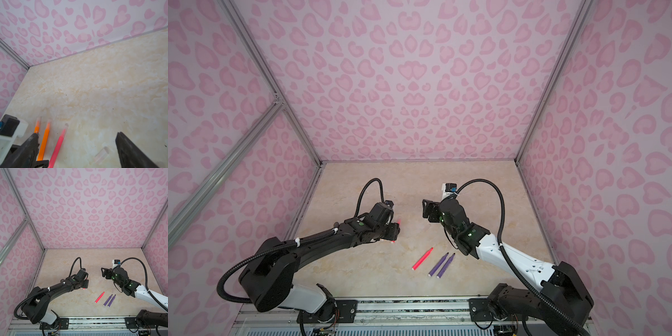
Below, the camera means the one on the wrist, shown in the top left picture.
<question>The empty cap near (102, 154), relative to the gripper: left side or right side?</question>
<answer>right</answer>
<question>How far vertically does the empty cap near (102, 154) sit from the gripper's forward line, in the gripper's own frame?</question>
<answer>down 176 millimetres</answer>
